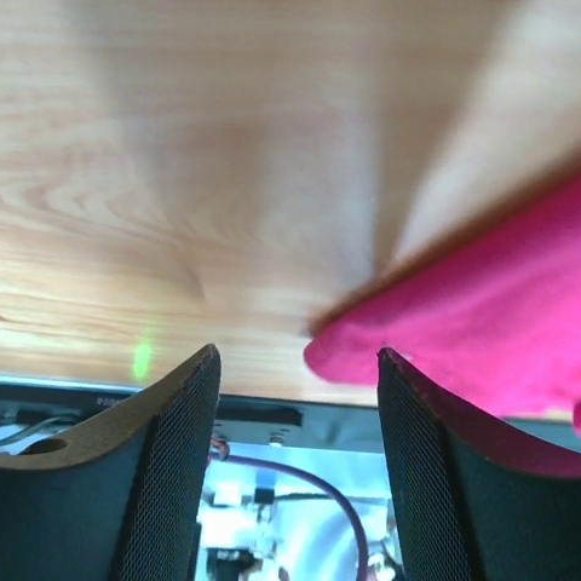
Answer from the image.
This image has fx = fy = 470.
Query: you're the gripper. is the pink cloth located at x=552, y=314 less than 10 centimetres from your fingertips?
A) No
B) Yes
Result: B)
